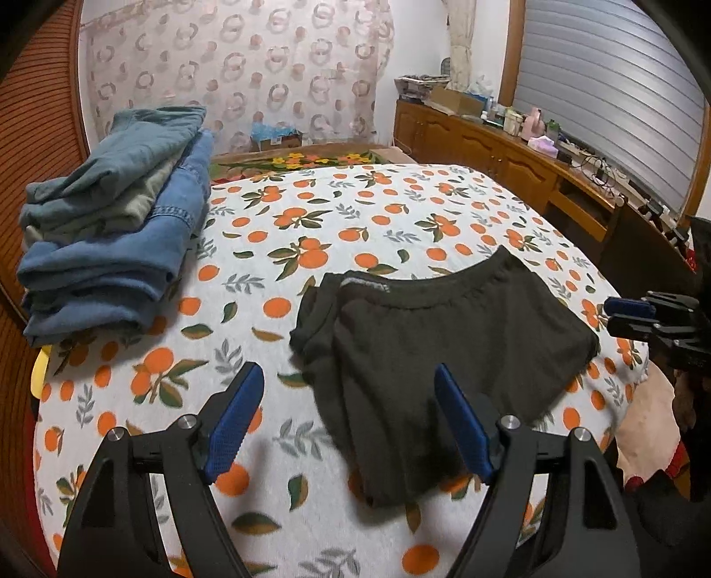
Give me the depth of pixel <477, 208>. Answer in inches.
13.5 inches
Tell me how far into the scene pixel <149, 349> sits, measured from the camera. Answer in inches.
6.4 inches
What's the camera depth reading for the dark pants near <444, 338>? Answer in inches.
6.4 inches
